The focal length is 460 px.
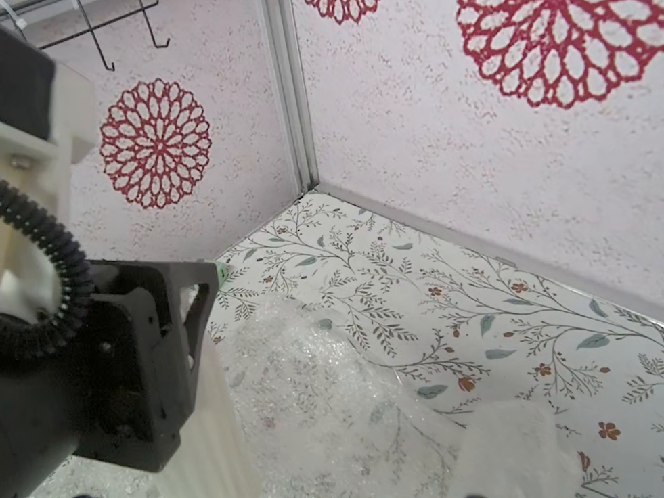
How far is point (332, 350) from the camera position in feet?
1.716

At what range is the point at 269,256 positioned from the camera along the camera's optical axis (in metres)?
0.672

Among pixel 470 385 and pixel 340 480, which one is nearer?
pixel 340 480

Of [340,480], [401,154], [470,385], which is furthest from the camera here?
[401,154]

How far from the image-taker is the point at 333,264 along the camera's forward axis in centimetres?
63.9

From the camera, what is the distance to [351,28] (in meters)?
0.632

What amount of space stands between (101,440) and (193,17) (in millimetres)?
574

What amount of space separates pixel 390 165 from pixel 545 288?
27.2 cm

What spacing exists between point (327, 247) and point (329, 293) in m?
0.096

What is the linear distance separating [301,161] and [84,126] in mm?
658

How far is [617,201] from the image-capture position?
522mm

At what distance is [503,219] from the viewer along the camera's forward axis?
0.625 m

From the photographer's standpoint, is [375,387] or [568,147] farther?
[568,147]

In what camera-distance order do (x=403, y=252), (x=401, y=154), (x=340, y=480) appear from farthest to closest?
(x=401, y=154)
(x=403, y=252)
(x=340, y=480)

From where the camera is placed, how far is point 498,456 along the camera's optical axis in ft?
1.156

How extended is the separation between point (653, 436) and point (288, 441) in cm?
31.6

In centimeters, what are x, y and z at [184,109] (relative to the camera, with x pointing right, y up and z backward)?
(-21.3, 18.4, -63.3)

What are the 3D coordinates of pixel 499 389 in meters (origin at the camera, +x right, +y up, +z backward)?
(0.160, -0.129, -0.462)

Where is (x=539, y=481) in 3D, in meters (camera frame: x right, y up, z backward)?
(0.140, -0.149, -0.325)

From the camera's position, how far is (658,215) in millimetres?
503

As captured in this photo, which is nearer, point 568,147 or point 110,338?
point 110,338

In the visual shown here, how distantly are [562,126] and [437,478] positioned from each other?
14.24 inches

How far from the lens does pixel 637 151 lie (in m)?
0.486
